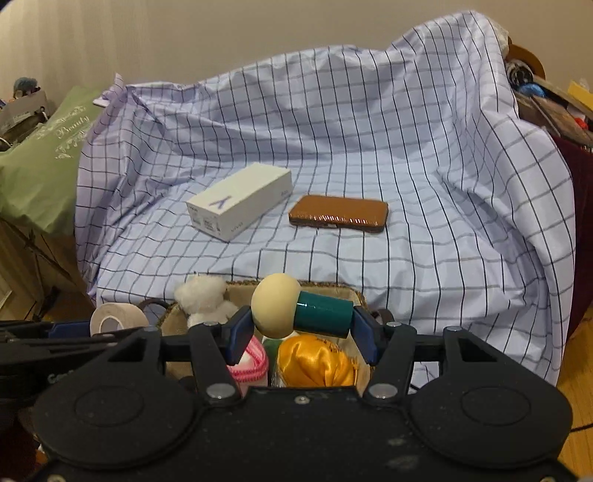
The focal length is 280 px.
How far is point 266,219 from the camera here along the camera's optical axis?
0.468 m

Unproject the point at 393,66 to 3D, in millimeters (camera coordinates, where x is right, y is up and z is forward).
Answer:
(199, 397, 498)

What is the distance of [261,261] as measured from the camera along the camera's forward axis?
36.6cm

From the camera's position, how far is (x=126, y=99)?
0.569 m

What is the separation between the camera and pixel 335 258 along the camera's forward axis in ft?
1.186

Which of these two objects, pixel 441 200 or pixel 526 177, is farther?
pixel 441 200

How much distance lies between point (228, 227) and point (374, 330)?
352 millimetres

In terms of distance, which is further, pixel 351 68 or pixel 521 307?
pixel 351 68

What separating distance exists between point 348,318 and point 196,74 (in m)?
0.731

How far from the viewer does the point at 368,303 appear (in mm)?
325

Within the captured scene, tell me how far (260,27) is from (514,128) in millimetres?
589

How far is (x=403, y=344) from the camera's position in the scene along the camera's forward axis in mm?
80

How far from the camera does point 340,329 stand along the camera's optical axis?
123mm

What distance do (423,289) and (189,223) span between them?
404mm

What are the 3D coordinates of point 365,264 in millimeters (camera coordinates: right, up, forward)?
(80, -24, 354)

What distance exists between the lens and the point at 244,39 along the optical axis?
529 millimetres

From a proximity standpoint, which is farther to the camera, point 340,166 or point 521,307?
point 340,166

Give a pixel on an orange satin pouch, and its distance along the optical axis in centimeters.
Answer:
(315, 363), 22.5 centimeters
